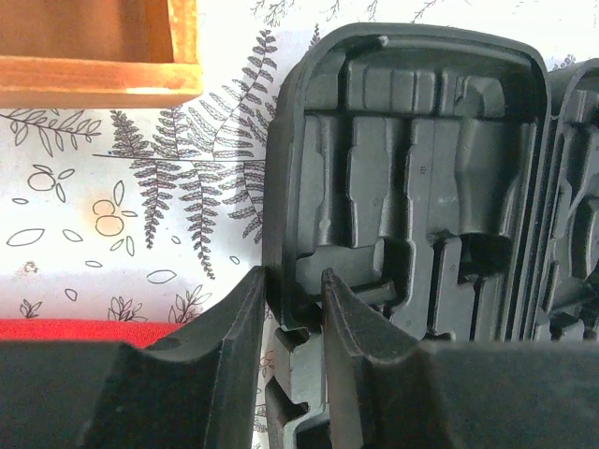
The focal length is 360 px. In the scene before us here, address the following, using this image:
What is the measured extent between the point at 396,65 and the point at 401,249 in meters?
0.076

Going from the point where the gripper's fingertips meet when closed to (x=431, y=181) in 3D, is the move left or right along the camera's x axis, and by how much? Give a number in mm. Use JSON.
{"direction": "right", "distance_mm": 61}

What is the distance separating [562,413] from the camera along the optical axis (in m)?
0.030

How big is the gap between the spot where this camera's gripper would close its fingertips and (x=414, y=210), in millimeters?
59

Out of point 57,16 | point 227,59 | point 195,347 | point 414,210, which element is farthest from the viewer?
point 414,210

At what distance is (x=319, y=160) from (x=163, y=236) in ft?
0.213

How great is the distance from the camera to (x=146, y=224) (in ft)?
0.436

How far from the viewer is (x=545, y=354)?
0.033 m

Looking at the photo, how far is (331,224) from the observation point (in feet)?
0.468

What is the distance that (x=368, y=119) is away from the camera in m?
0.137

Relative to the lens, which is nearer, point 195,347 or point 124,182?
point 195,347

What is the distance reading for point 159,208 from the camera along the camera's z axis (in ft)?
0.440

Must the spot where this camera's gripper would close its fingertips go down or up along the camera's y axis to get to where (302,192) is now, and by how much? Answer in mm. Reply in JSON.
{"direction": "up", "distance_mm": 32}

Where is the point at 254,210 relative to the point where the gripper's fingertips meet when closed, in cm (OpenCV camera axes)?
(-1.6, -2.7, 0.3)

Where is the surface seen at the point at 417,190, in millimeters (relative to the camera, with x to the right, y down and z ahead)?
(49, -17, 155)

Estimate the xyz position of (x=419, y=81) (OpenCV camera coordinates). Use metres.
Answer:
(0.050, -0.063, 0.154)

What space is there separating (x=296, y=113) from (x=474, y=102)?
10.3 cm

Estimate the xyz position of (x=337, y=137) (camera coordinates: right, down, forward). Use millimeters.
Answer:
(13, -35, 136)

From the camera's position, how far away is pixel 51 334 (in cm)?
11.4

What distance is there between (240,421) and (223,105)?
0.352 feet

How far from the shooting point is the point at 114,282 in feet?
0.433

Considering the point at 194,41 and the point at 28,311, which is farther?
the point at 28,311

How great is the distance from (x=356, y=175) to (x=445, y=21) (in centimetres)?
10.4

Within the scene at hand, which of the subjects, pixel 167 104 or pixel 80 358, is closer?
pixel 80 358

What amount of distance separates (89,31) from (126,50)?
0.011 metres

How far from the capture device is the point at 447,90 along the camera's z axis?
0.162 m

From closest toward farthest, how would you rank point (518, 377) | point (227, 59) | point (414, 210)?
1. point (518, 377)
2. point (227, 59)
3. point (414, 210)
